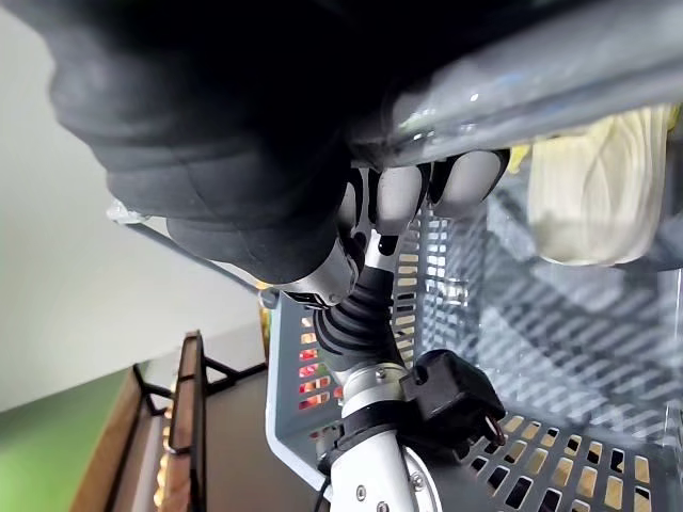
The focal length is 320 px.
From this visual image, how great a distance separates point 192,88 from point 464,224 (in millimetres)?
360

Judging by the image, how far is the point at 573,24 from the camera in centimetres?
4.4

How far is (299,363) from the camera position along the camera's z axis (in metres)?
0.328

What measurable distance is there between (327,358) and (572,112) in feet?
0.736

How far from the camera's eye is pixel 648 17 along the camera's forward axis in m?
0.040

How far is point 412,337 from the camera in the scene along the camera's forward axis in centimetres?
40.4

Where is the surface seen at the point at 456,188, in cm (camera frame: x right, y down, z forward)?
(3.8, -2.5, 10.1)

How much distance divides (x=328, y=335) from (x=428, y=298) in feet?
0.632

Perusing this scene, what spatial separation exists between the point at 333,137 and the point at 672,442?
0.335 meters

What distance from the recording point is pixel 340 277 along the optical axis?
109 mm

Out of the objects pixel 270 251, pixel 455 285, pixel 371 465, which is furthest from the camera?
pixel 455 285

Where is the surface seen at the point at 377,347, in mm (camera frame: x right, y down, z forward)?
(33, 61, 243)

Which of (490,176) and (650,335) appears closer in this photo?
(490,176)

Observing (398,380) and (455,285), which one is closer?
(398,380)

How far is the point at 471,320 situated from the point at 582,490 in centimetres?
17.1

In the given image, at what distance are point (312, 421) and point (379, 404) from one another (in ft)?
0.549

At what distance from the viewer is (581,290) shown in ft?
0.893

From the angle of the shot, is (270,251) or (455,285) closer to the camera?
(270,251)

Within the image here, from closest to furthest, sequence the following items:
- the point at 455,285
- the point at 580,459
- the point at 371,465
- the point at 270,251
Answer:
1. the point at 270,251
2. the point at 371,465
3. the point at 580,459
4. the point at 455,285

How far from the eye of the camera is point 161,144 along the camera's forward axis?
0.047 m

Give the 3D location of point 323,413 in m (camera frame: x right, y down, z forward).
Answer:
(-0.011, 0.158, 0.346)

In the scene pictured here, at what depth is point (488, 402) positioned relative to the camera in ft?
0.595

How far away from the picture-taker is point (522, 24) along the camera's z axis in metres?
0.047
